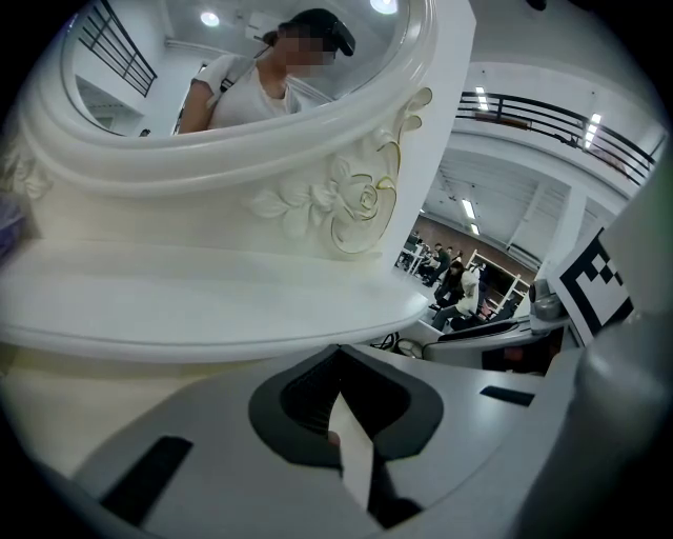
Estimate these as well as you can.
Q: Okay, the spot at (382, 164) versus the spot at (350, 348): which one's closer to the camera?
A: spot at (350, 348)
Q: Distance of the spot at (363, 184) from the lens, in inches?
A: 7.1
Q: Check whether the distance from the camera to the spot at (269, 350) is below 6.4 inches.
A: Yep
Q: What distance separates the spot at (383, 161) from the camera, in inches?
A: 7.6
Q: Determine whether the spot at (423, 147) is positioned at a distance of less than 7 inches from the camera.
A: Nope
